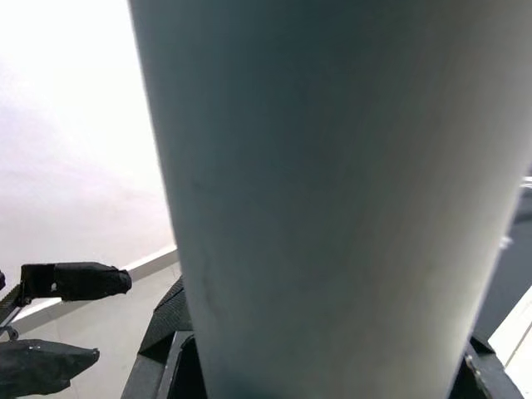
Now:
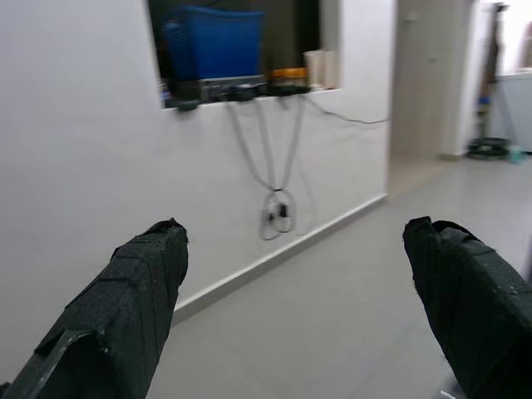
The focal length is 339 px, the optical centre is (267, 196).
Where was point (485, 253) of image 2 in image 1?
on the gripper
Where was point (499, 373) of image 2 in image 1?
on the gripper
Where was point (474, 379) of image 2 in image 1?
on the gripper
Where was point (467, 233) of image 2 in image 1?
on the gripper
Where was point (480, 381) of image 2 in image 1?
on the gripper
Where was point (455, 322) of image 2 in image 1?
on the gripper
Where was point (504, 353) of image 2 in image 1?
on the gripper
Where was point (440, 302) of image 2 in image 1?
on the gripper
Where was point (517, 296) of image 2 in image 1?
on the gripper
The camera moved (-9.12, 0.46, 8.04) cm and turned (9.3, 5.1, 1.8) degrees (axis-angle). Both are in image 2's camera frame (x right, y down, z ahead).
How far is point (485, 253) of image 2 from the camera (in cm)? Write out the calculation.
Match in image 1: it moves with the camera, so can't triangulate
Depth by eye: about 7.8 cm
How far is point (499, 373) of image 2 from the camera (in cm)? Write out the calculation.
Match in image 1: it moves with the camera, so can't triangulate
Depth by eye: about 6.6 cm
